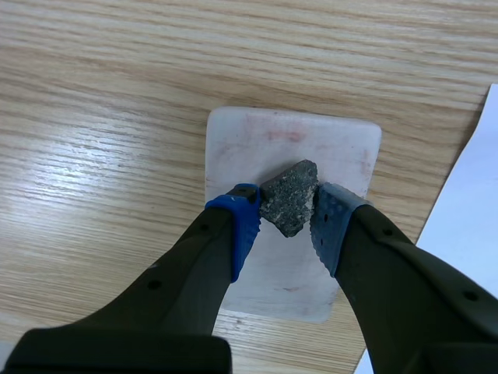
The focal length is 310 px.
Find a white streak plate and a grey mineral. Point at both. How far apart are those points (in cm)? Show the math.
White streak plate: at (292, 139), depth ≈ 11.3 cm
Grey mineral: at (289, 193), depth ≈ 12.9 cm
Difference in the image plane ≈ 2.0 cm
Depth difference = 12.9 - 11.3 = 1.6 cm
Straight-line distance = sqrt(difference in the image plane^2 + depth difference^2) = sqrt(2.0^2 + 1.6^2) = 2.6 cm
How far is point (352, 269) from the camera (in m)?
0.109
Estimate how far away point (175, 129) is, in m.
0.129
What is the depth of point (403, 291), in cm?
8.2
